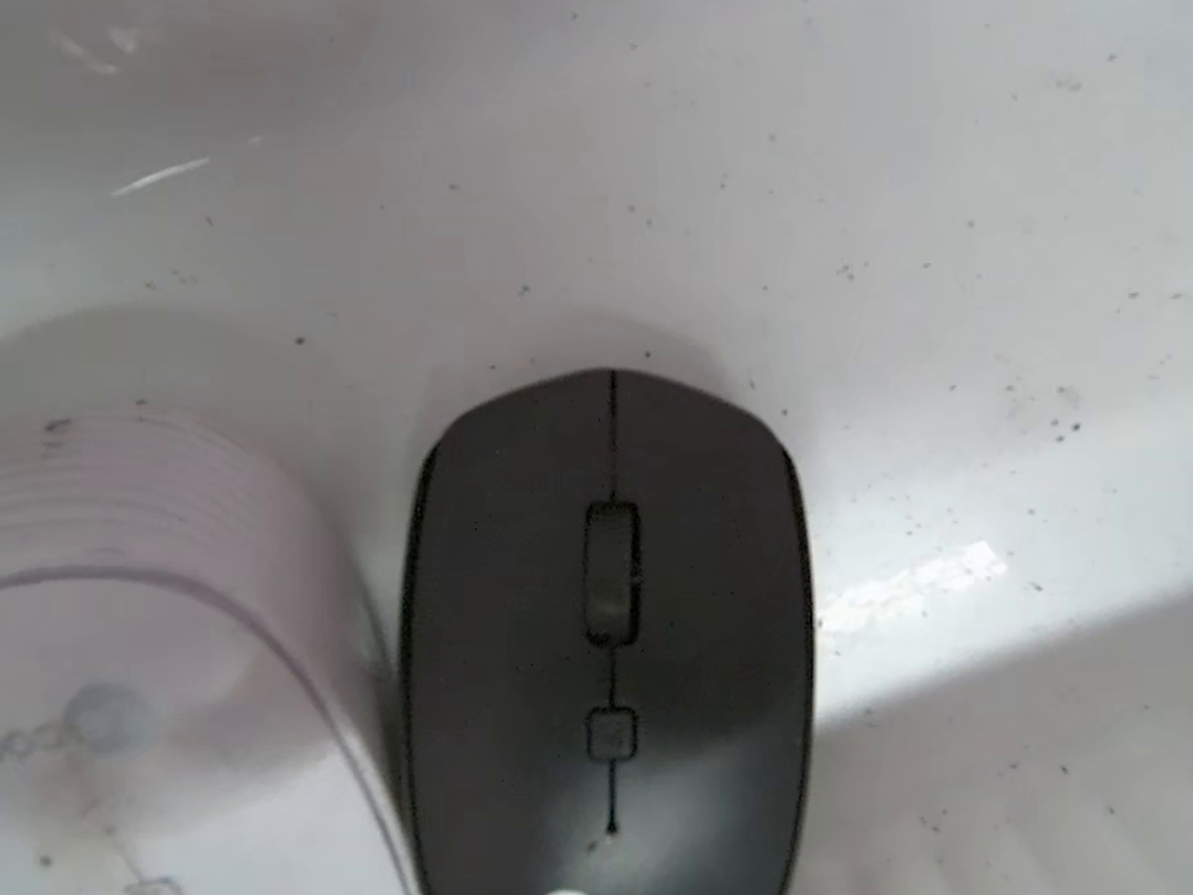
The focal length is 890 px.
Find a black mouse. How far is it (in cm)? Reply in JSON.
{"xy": [608, 627], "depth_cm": 11.6}
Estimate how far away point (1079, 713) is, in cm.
15.6
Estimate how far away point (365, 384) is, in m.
0.124
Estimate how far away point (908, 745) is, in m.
0.154
